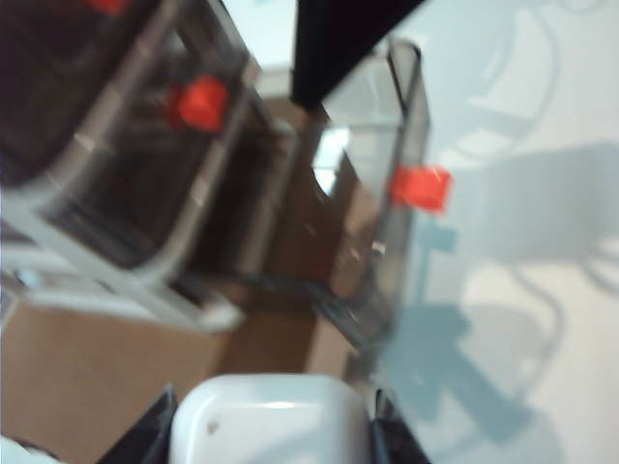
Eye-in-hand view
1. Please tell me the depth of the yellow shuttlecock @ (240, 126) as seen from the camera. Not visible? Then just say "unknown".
unknown
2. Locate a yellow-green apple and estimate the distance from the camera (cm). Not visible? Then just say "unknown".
unknown
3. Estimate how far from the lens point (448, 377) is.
25.3 centimetres
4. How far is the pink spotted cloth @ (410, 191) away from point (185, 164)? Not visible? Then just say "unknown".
unknown
